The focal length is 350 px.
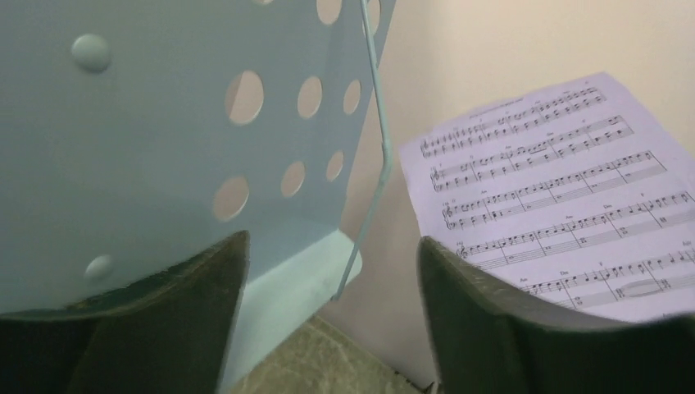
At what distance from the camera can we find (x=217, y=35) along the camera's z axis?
0.11m

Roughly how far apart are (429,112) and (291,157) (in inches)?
20.93

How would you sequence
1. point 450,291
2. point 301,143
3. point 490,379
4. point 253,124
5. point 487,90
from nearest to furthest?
point 490,379 → point 450,291 → point 253,124 → point 301,143 → point 487,90

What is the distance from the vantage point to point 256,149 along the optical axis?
15.1cm

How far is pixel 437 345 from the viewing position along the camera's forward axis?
0.385 feet

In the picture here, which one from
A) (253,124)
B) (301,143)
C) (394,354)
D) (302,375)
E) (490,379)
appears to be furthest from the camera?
(394,354)

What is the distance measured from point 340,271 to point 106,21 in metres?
0.18

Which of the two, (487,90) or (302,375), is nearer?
(487,90)

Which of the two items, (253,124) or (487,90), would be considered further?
(487,90)

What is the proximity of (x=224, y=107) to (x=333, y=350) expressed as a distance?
0.73 meters

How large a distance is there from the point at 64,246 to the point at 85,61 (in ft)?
0.17

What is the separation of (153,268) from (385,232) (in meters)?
0.64

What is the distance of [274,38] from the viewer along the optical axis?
0.435 feet

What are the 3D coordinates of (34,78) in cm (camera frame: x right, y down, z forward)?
(-6.7, -2.6, 7.5)

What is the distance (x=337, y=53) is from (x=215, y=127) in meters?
0.08

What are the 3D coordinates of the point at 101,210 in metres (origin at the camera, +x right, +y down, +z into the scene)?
(-0.072, 0.003, 0.103)

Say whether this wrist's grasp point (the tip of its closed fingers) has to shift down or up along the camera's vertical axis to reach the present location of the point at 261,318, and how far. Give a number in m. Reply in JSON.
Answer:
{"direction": "down", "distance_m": 0.042}

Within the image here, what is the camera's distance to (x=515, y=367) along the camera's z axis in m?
0.06

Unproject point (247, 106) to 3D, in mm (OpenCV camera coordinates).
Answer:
(-38, -36, 135)

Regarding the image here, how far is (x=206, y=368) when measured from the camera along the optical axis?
4.20 inches

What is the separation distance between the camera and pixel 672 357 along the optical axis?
37 millimetres

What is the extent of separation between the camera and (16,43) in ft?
0.23

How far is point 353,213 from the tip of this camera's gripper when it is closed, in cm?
61.6

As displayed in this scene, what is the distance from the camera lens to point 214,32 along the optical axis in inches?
4.33

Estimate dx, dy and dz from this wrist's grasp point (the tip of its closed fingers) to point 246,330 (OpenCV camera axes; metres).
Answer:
(-0.041, 0.044, 0.017)

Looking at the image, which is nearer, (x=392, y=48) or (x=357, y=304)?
(x=392, y=48)

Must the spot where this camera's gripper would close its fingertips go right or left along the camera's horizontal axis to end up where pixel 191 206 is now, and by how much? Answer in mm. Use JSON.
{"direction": "left", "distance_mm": 52}
